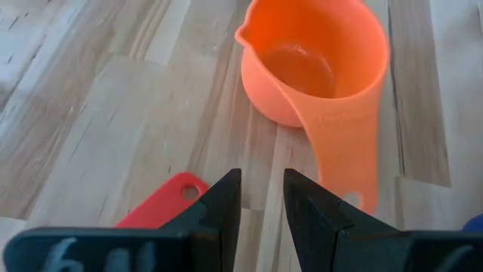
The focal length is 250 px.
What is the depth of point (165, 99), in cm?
17.2
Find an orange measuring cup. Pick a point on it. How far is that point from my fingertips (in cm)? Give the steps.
Where the fingertips would meet: at (265, 180), depth ~ 11.0 cm
Orange measuring cup: at (312, 41), depth ~ 18.6 cm
Ahead = object depth - fingertip depth = 18.6 - 11.0 = 7.6 cm
Right of the fingertips ~ 4.3 cm
Down from the fingertips ~ -9.3 cm
Distance = sqrt(ahead**2 + right**2 + down**2) = sqrt(7.6**2 + 4.3**2 + (-9.3)**2) = 12.8 cm
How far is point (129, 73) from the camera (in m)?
0.175
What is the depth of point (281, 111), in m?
0.153
